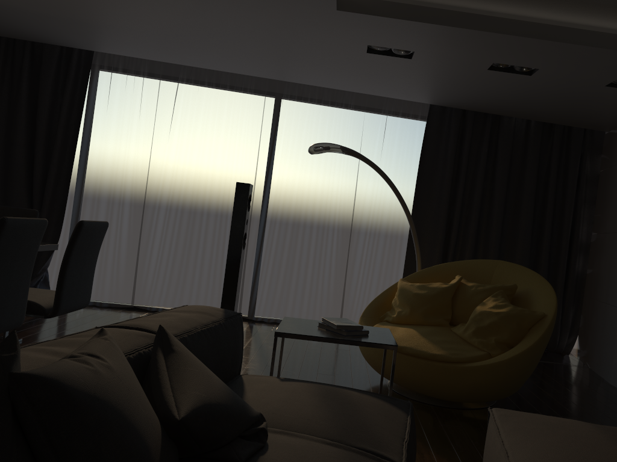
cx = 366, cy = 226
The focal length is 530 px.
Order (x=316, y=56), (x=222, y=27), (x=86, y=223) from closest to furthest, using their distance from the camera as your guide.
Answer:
(x=86, y=223)
(x=222, y=27)
(x=316, y=56)

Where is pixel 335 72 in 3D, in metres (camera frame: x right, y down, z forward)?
(-0.28, -1.38, 4.78)

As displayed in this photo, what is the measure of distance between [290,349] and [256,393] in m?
2.67

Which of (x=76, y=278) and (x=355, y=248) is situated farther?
(x=355, y=248)

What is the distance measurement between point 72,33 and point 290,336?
3.72 metres

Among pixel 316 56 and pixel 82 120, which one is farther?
pixel 82 120

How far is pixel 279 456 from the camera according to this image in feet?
4.72

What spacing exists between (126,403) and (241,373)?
2712mm

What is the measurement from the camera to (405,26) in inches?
140

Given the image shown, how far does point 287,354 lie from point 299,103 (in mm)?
2766

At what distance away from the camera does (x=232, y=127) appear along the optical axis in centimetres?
565

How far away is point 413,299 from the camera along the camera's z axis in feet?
13.4

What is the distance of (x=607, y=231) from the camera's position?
212 inches

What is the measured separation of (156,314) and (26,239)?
0.93m

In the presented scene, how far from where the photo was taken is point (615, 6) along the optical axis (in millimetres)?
3313

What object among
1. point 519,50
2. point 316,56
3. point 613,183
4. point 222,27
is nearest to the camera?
point 519,50

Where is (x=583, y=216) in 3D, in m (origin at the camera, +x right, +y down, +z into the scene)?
(2.40, -0.10, 5.87)

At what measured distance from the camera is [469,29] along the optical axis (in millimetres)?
3475

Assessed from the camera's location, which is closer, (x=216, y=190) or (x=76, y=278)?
(x=76, y=278)

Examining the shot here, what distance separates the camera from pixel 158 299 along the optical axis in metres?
5.58

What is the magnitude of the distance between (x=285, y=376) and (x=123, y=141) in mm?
3244

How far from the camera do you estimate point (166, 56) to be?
493 centimetres

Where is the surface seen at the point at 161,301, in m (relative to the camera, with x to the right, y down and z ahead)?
(-2.16, 0.80, 5.58)
